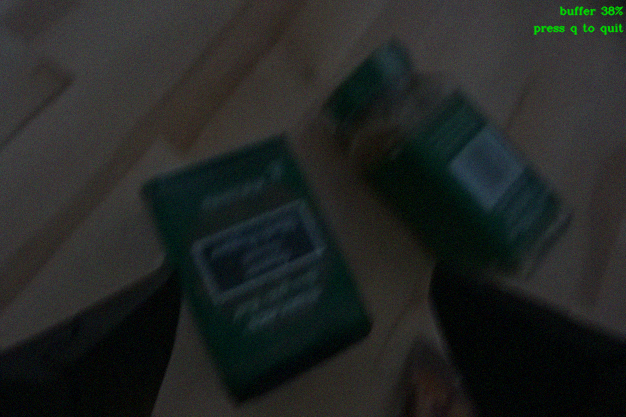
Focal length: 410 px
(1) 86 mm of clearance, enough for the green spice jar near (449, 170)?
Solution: Yep
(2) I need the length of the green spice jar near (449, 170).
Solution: 107 mm
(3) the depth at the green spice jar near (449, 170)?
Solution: 155 mm
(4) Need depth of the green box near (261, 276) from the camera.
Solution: 141 mm
